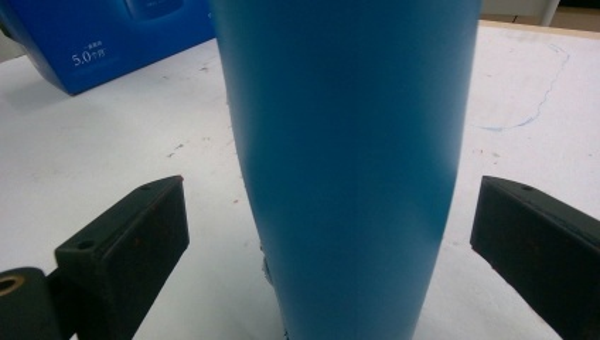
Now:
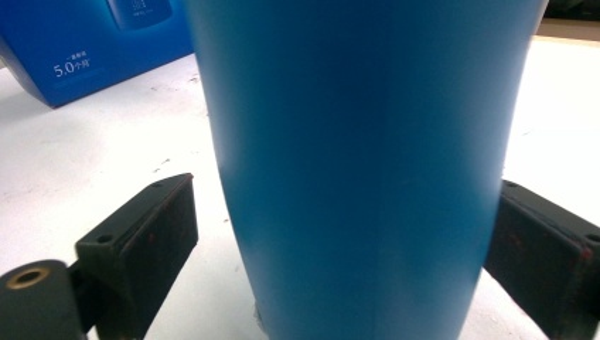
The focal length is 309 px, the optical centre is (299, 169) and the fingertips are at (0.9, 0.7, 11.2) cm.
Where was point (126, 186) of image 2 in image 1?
[143, 169]
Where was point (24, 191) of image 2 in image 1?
[50, 173]
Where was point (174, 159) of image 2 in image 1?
[187, 145]
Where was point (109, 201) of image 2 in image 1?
[128, 183]
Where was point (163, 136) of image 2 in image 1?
[175, 124]
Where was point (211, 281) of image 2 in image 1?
[224, 266]
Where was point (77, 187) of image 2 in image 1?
[97, 170]
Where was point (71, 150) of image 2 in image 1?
[90, 136]
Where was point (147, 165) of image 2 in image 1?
[162, 149]
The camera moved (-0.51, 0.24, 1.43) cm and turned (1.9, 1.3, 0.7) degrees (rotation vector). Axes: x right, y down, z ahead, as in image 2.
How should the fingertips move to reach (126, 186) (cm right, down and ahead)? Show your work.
Same point in image 1: (143, 169)
Lens distortion: small
With the camera's turn undone = (143, 169) rotated by (-1.9, -1.3, -0.7) degrees = (134, 181)
Shift in x = 134 - 126 = 8 px, too small to triangulate
Estimated depth ~ 22.3 cm
Right of the camera = (x - centre x) * depth / focal length = (126 - 299) * 22.3 / 309 = -12.5 cm
Down from the camera = (y - centre y) * depth / focal length = (186 - 169) * 22.3 / 309 = 1.2 cm
From the fingertips = (right, down, depth) - fingertips = (-12.5, 1.2, 22.3) - (0.9, 0.7, 11.2) = (-13.4, 0.5, 11.1) cm
Would the fingertips close on that exact spot? no
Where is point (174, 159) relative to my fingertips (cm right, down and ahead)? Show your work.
Same point in image 1: (187, 145)
Lens distortion: small
With the camera's turn undone = (187, 145) rotated by (-1.9, -1.3, -0.7) degrees = (179, 157)
Shift in x = 179 - 174 = 5 px, too small to triangulate
Estimated depth ~ 24.0 cm
Right of the camera = (x - centre x) * depth / focal length = (174 - 299) * 24.0 / 309 = -9.7 cm
Down from the camera = (y - centre y) * depth / focal length = (159 - 169) * 24.0 / 309 = -0.8 cm
From the fingertips = (right, down, depth) - fingertips = (-9.7, -0.8, 24.0) - (0.9, 0.7, 11.2) = (-10.6, -1.5, 12.8) cm
Would the fingertips close on that exact spot? no
